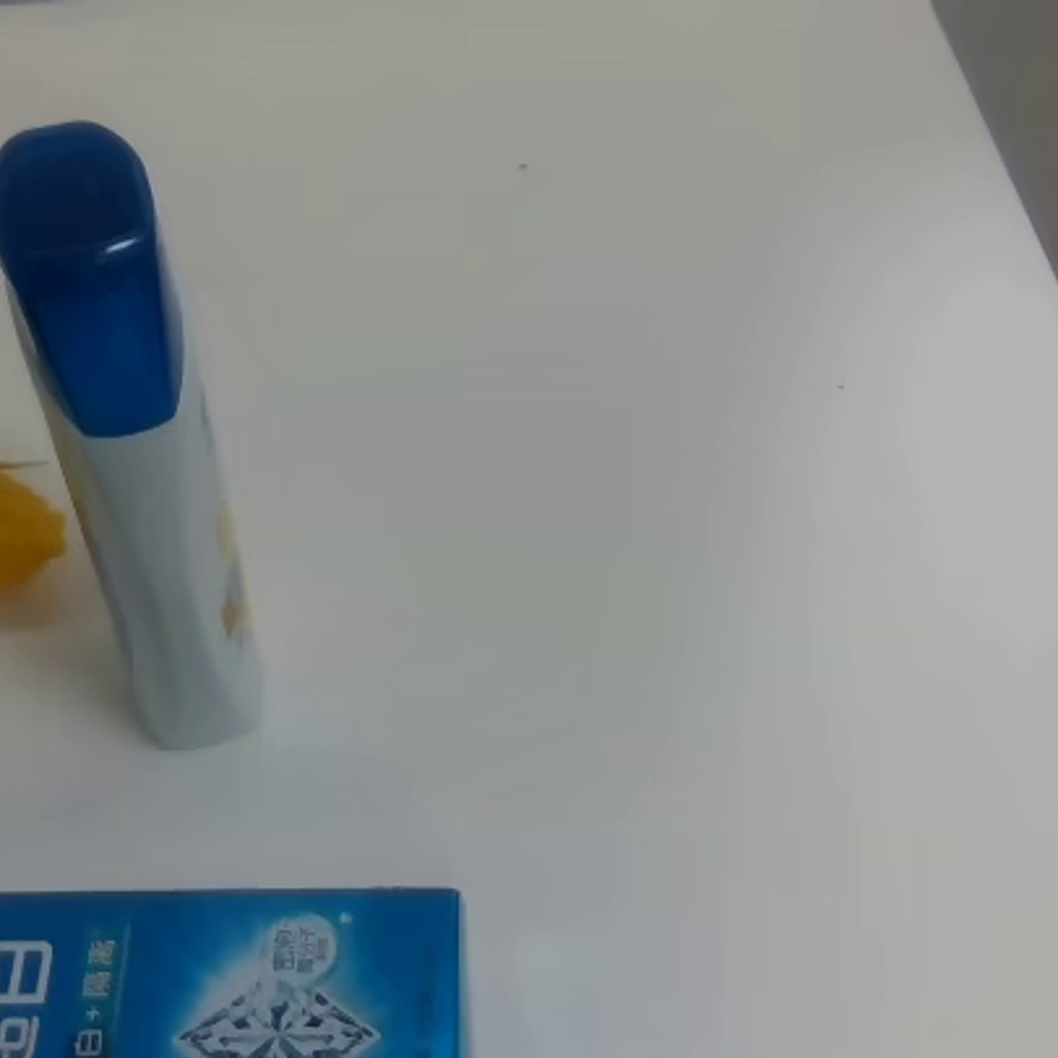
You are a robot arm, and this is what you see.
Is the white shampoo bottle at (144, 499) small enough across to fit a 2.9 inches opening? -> Yes
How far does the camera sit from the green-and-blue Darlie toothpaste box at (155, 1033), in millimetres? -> 346
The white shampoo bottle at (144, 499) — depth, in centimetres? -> 34.2
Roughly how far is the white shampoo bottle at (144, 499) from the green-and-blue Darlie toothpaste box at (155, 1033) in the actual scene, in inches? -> 4.6
